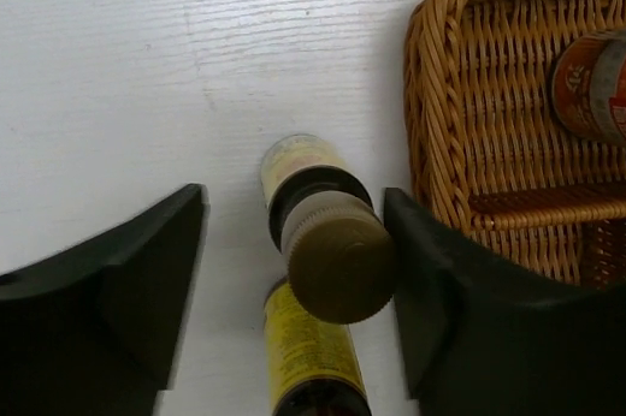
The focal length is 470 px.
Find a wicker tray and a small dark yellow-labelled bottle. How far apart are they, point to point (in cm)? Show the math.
Wicker tray: pixel (585, 212), depth ~ 21.4 cm
Small dark yellow-labelled bottle: pixel (318, 388), depth ~ 16.5 cm
Gap across the image ~ 13.5 cm
Depth gap = 21.4 - 16.5 = 4.9 cm
Total distance = sqrt(gap across the image**2 + depth gap**2) = sqrt(13.5**2 + 4.9**2) = 14.4 cm
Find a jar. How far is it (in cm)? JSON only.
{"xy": [625, 84], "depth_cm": 20.3}
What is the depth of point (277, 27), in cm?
25.4
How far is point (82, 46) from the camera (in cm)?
24.6
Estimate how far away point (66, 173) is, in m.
0.251
